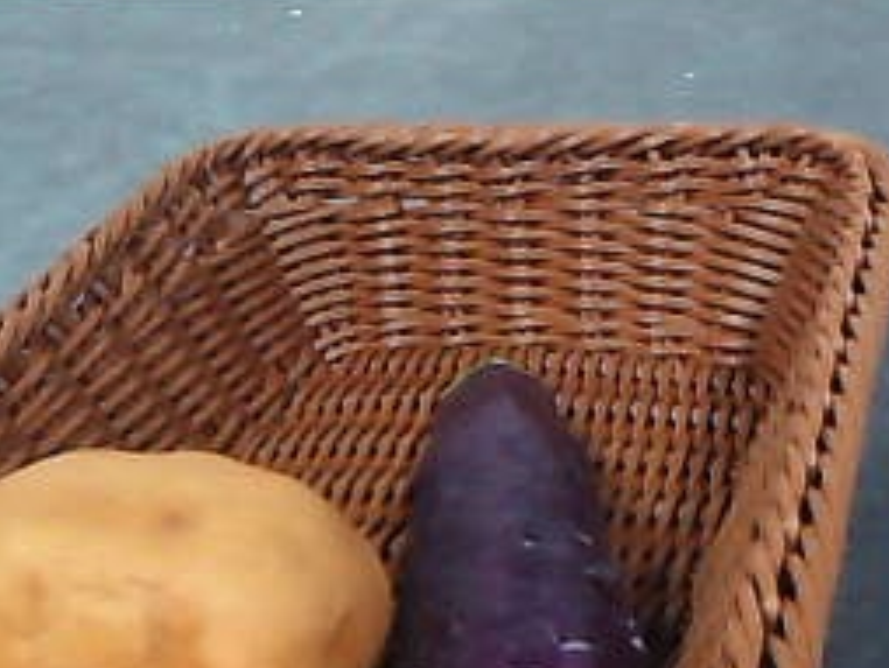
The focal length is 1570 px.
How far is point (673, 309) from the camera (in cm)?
41.2
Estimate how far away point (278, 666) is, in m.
0.253
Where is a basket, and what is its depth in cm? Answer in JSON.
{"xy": [278, 306], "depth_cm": 42.5}
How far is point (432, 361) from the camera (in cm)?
42.4
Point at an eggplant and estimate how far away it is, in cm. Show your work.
Location: (519, 627)
Endpoints: (399, 600), (607, 550)
Size in pixels = √((607 - 399)² + (600 - 550)²) = 214 px
Real size ≈ 3.8 cm
Distance = focal length × real size / size in pixels = 1570 × 3.8 / 214 = 27.9 cm
